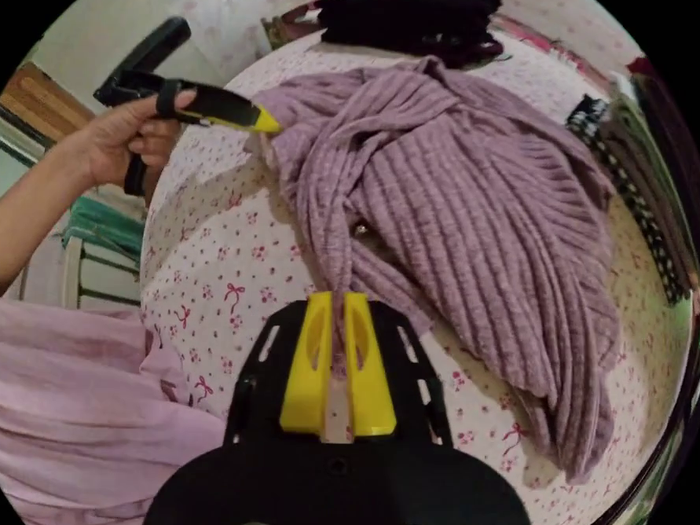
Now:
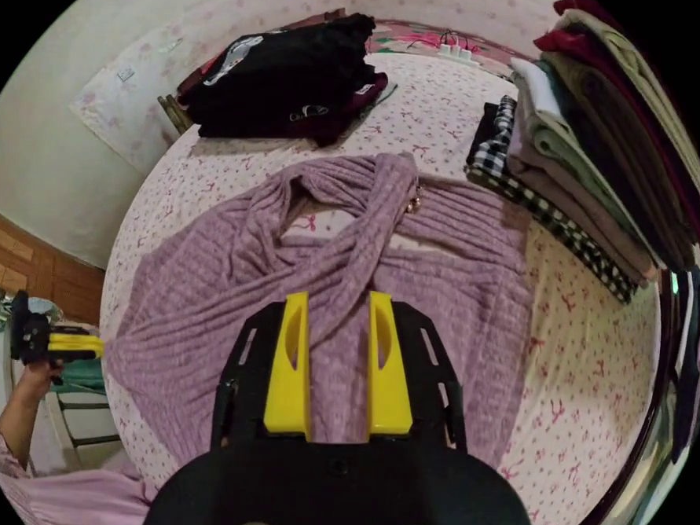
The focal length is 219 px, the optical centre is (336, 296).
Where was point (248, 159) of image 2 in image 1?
[373, 60]
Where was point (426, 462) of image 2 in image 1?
on the gripper
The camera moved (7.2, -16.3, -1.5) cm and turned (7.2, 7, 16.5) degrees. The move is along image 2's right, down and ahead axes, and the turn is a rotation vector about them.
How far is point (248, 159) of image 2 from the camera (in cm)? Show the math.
In image 1: (373, 60)
Lens distortion: too large to triangulate
Depth by eye ≈ 33.2 cm
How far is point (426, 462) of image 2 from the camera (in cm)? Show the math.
In image 1: it moves with the camera, so can't triangulate
Depth by eye ≈ 4.4 cm
